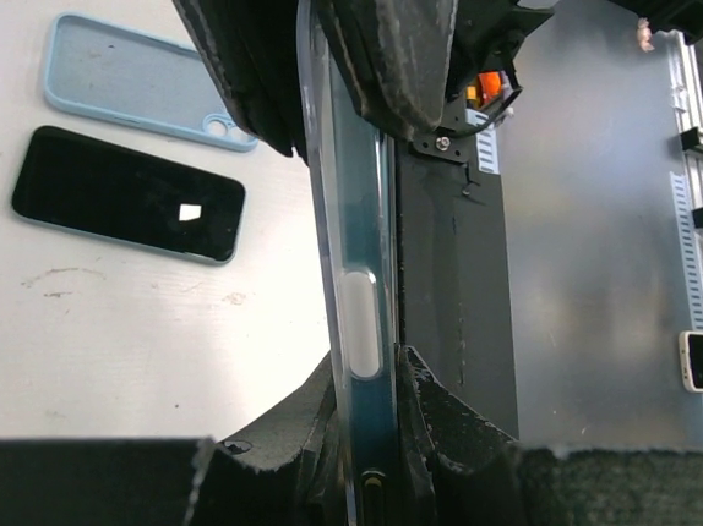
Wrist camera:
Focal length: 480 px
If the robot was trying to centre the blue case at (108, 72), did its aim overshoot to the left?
No
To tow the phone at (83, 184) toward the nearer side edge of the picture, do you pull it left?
Yes
